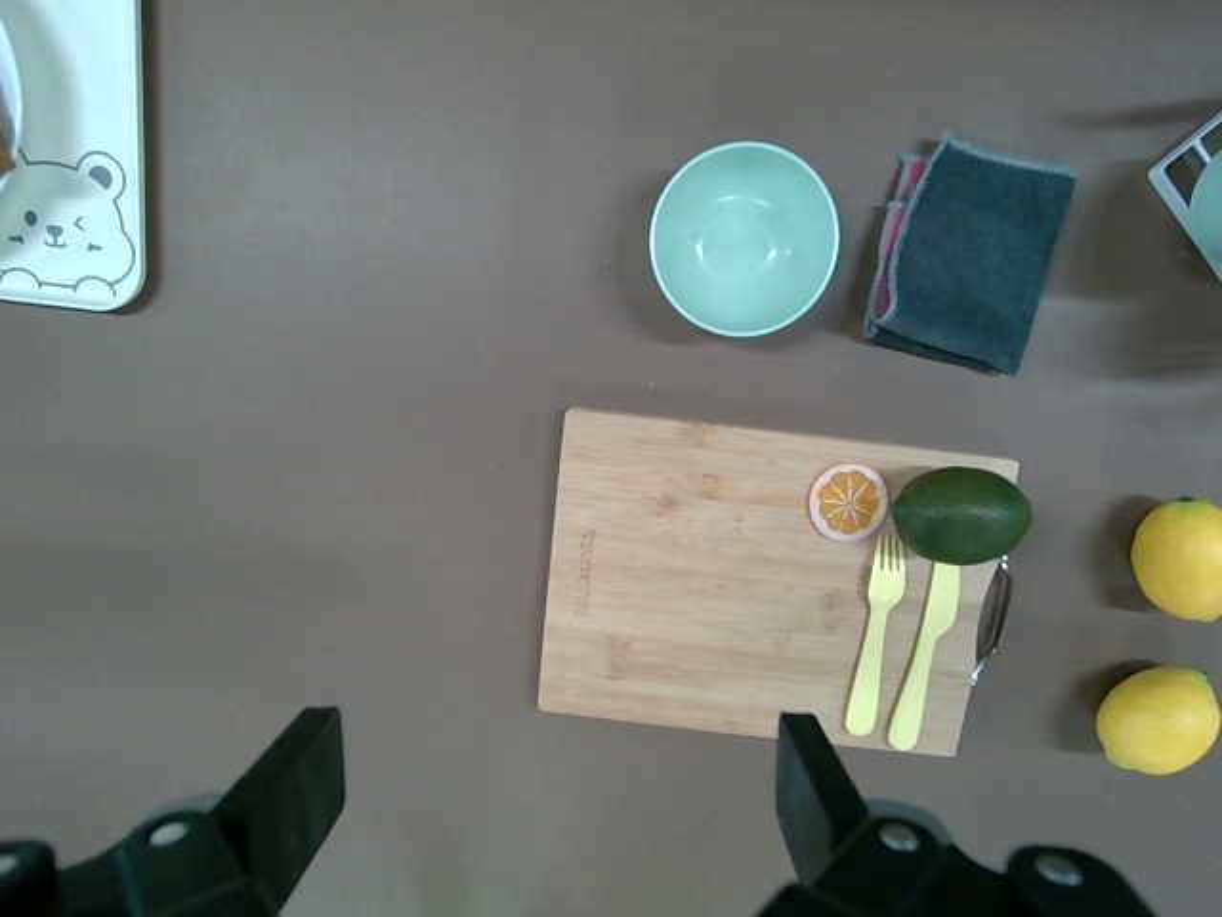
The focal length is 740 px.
Going straight from the orange slice at x=846, y=501 to the green bowl at x=745, y=234 covers 20 cm.
The green bowl at x=745, y=234 measures 12 cm across.
From the lens, the orange slice is about 53 cm away.
The estimated width of the orange slice is 6 cm.
